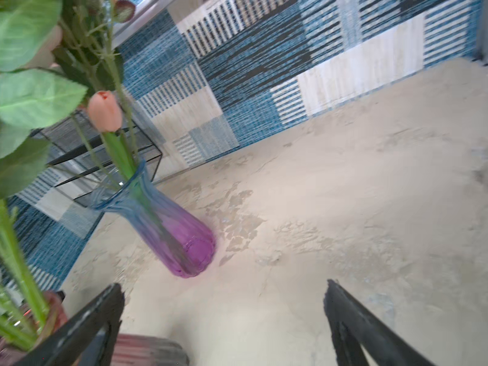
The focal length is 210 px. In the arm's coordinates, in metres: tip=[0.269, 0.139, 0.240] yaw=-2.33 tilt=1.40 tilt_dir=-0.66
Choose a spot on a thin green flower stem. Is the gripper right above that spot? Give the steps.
Thin green flower stem: at (15, 262)
Going straight down, the gripper lands: below the picture
Error right in the picture ≈ -0.181 m
Error up in the picture ≈ 0.056 m
Picture right, in the arm's axes = (cos(yaw), sin(yaw)) = (cos(-2.33), sin(-2.33)) = (-0.688, -0.725)
Picture up, in the arm's axes = (-sin(yaw), cos(yaw)) = (0.725, -0.688)
Move = error right × picture right + error up × picture up = -0.181 × (-0.688, -0.725) + 0.056 × (0.725, -0.688) = (0.165, 0.093) m
Goal = tip + move = (0.269, 0.139) + (0.165, 0.093) = (0.434, 0.232) m
Distance to move = √(0.165² + 0.093²) = 0.189 m
Lined up (within 0.02 m)? 0.189 ≥ 0.02, so no
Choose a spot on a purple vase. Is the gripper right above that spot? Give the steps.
Purple vase: at (177, 237)
Going straight down, the gripper lands: below the picture
Error right in the picture ≈ -0.156 m
Error up in the picture ≈ 0.179 m
Picture right, in the arm's axes = (cos(yaw), sin(yaw)) = (cos(-2.33), sin(-2.33)) = (-0.688, -0.725)
Picture up, in the arm's axes = (-sin(yaw), cos(yaw)) = (0.725, -0.688)
Move = error right × picture right + error up × picture up = -0.156 × (-0.688, -0.725) + 0.179 × (0.725, -0.688) = (0.237, -0.010) m
Goal = tip + move = (0.269, 0.139) + (0.237, -0.010) = (0.506, 0.129) m
Distance to move = √(0.237² + (-0.010)²) = 0.237 m
Lined up (within 0.02 m)? 0.237 ≥ 0.02, so no
